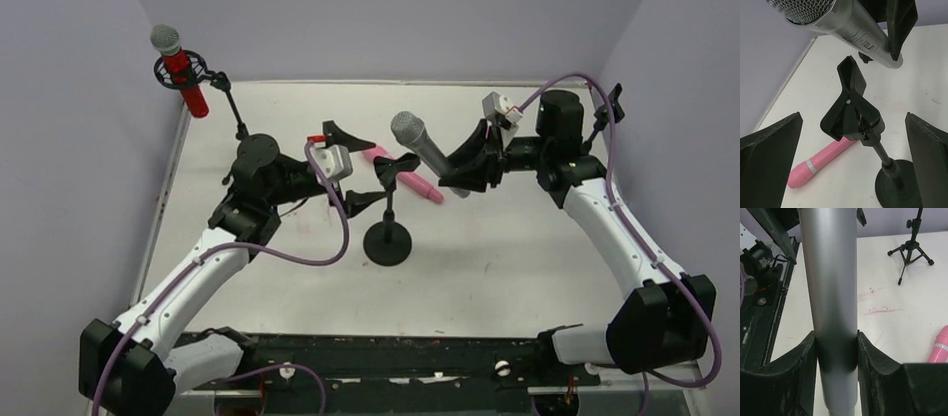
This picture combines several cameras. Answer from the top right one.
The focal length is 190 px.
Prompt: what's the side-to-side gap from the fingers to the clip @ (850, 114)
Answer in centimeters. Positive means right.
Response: -0.2

